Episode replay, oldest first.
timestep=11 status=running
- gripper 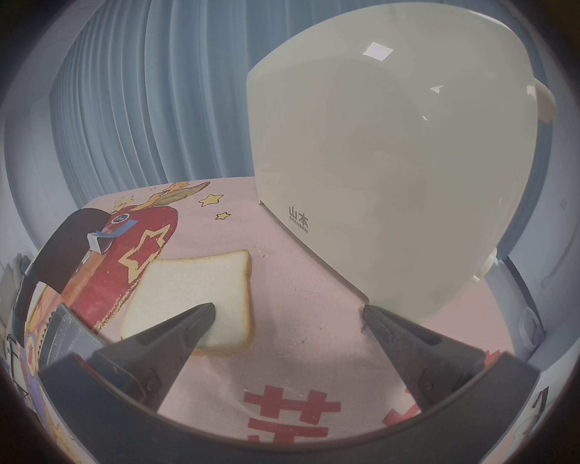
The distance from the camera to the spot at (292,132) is 93 mm.
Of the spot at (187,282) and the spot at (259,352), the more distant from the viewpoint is the spot at (187,282).
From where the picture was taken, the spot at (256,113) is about 131 mm away.
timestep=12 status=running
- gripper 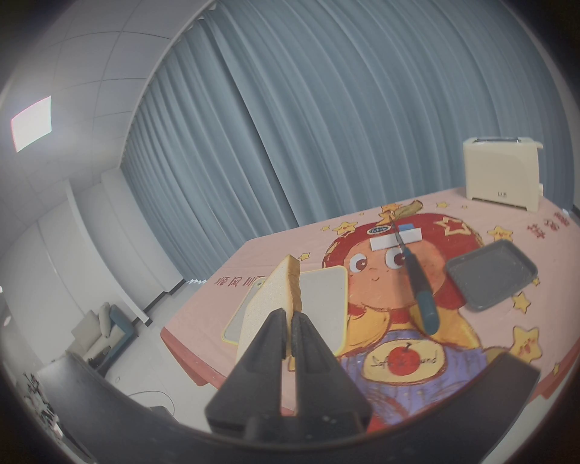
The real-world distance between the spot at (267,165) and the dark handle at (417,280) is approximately 1122 mm.
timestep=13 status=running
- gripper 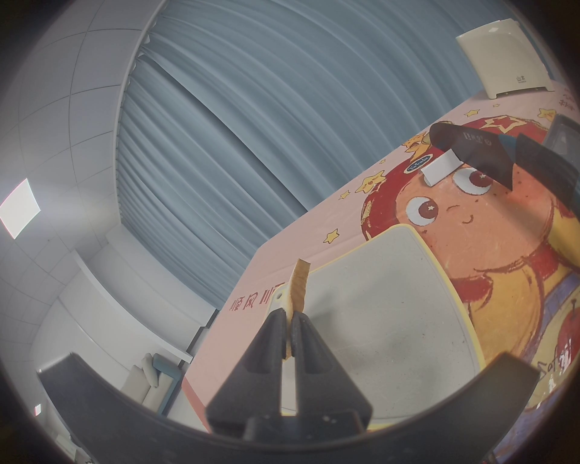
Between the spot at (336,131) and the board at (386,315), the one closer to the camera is the board at (386,315).
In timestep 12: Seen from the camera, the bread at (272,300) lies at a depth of 105 mm.
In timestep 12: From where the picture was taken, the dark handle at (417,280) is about 157 mm away.
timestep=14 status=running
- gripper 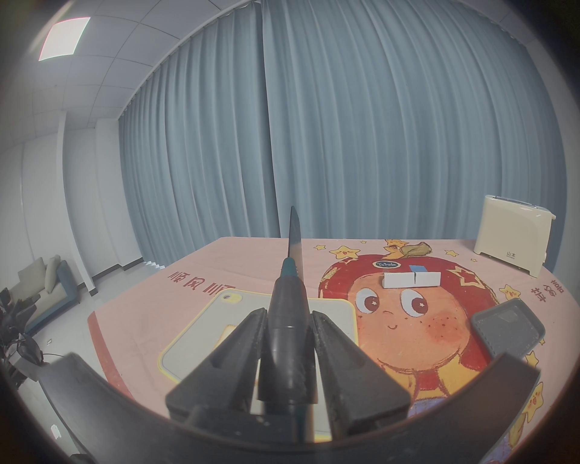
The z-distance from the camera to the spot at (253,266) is 394 mm.
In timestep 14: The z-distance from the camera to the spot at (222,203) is 1265 mm.
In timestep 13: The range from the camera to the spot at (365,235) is 220 mm.
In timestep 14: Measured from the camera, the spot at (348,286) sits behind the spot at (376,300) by 50 mm.
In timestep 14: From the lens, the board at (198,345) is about 175 mm away.
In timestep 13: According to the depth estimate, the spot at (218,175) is 1104 mm from the camera.
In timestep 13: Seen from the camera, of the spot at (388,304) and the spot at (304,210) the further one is the spot at (304,210).
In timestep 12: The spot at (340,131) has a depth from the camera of 821 mm.
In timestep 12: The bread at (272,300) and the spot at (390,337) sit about 178 mm from each other.
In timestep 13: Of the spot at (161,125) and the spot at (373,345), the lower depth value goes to the spot at (373,345).
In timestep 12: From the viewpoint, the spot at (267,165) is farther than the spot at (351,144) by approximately 256 mm.
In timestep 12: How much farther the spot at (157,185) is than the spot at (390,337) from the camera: 1586 mm.
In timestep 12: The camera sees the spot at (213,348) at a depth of 261 mm.
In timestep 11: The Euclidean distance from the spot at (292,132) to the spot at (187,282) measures 136 mm.
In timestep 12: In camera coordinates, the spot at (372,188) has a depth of 913 mm.
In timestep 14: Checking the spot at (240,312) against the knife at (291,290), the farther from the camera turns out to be the spot at (240,312).
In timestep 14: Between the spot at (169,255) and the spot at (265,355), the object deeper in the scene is the spot at (169,255).
